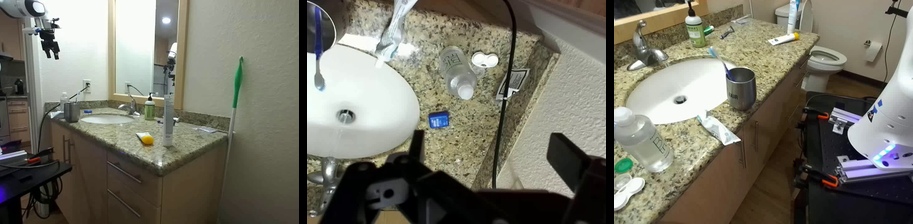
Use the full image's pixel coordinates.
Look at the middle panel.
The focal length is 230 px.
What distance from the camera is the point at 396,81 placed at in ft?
1.724

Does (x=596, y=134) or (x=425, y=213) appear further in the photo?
(x=596, y=134)

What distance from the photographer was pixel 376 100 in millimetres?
548

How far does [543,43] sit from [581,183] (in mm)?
490

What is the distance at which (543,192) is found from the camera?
0.097 meters

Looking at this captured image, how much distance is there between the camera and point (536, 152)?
0.524m

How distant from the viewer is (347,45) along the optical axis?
0.456 m

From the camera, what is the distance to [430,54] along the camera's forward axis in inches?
19.70

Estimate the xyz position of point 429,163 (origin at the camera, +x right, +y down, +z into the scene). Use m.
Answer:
(-0.084, 0.158, 0.704)

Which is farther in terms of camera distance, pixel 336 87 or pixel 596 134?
pixel 336 87

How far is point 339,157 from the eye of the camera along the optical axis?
636mm

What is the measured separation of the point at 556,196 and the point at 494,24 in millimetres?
459

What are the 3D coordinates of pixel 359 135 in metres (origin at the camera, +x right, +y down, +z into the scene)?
(-0.259, 0.064, 0.603)

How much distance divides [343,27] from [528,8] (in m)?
0.453

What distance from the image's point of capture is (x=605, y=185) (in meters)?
0.093

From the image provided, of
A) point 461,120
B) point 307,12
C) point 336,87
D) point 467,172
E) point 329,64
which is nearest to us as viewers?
point 307,12

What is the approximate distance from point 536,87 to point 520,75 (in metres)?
0.046
